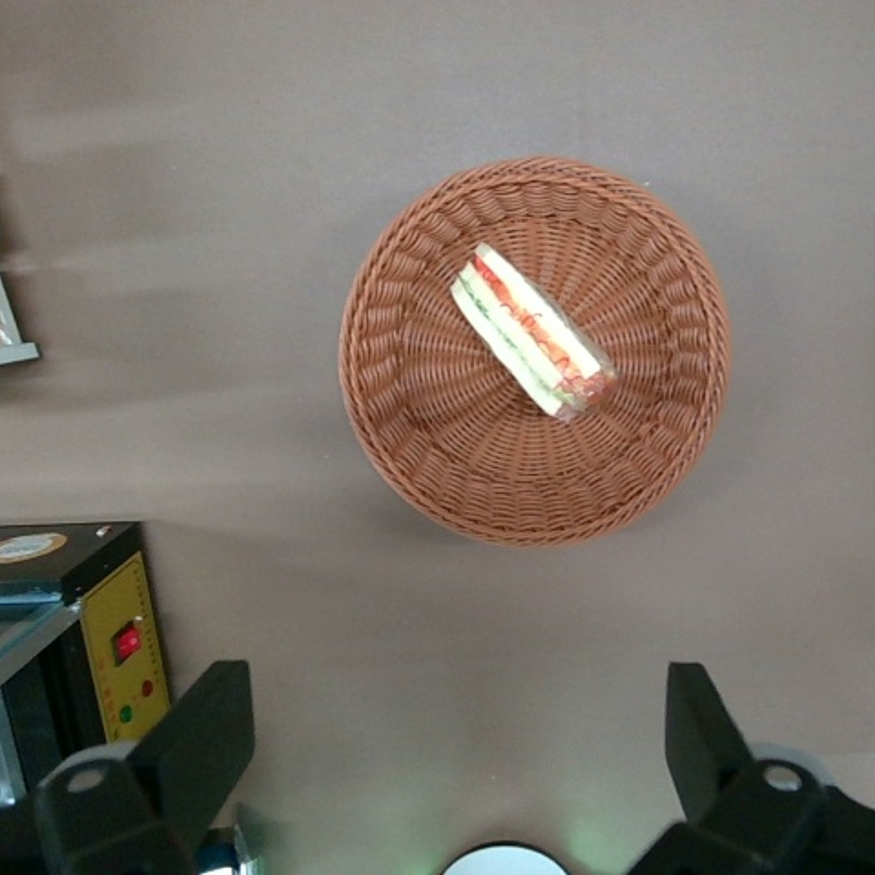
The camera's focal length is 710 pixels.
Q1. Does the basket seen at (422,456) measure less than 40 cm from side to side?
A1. Yes

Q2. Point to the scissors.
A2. Can't see any scissors

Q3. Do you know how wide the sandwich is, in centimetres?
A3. 5.2

